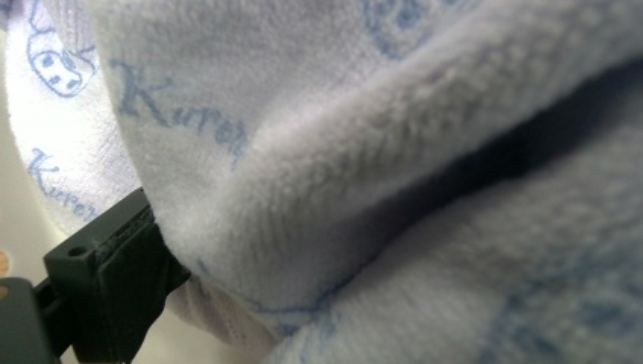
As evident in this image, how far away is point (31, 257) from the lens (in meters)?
0.110

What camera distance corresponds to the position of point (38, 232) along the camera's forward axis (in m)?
0.110
